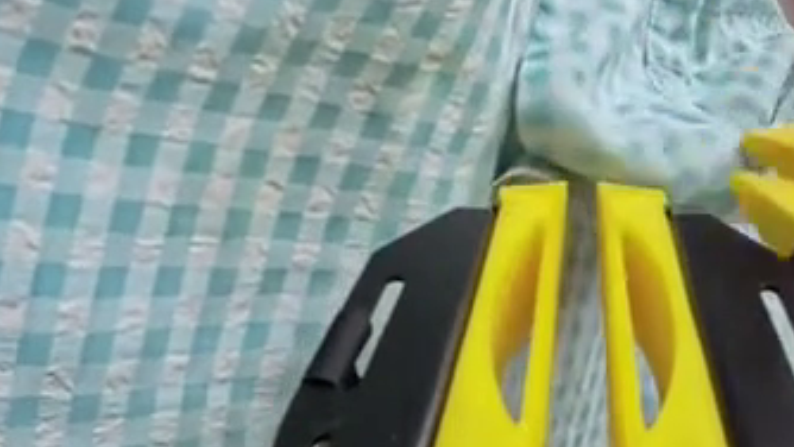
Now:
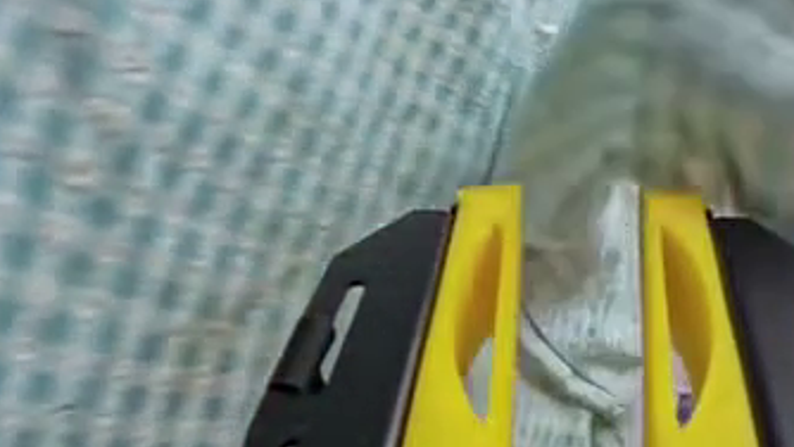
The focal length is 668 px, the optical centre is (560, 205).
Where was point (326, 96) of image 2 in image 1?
[103, 337]
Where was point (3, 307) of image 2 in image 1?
out of view
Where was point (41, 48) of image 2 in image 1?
out of view
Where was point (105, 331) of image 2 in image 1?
out of view
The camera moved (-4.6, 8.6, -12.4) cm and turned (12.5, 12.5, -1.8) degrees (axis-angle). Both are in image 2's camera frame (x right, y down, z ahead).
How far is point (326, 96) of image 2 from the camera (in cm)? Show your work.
Match in image 1: (103, 337)
Lens distortion: too large to triangulate
Depth by eye ≈ 21.6 cm
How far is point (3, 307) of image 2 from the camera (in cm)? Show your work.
Match in image 1: out of view, so can't triangulate
Depth by eye ≈ 12.0 cm
